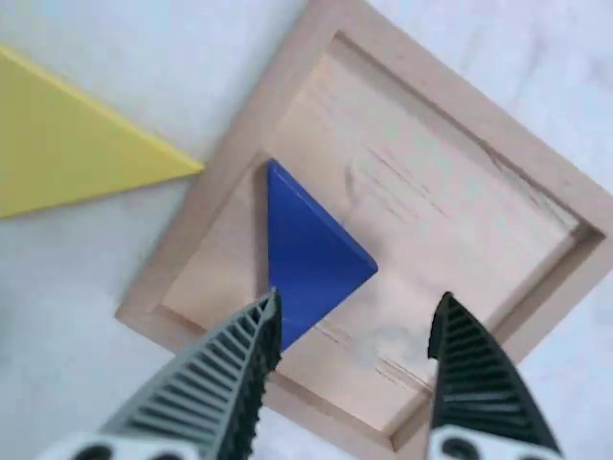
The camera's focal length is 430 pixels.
[request] Quick check: how far is pixel (x=268, y=68) from the blue triangle at (x=306, y=253)?
[reply] Just about 5.3 cm.
[request] need distance pixel (x=402, y=236) to pixel (x=511, y=282)
[reply] 3.9 cm
[request] Are the camera and the blue triangle at (x=306, y=253) separated by more than 6 cm?
[reply] Yes.
[request] How far from pixel (x=583, y=116) is pixel (x=17, y=221)?
[reply] Just about 16.8 cm.
[request] Pixel (x=17, y=221) vs pixel (x=51, y=404): is the first one farther from the camera?
[reply] No.
[request] I need to know if pixel (x=583, y=116) is closer than 9 cm to the camera.
[reply] No.
[request] how far is it pixel (x=51, y=404) to pixel (x=493, y=48)
[reply] About 18.6 cm.
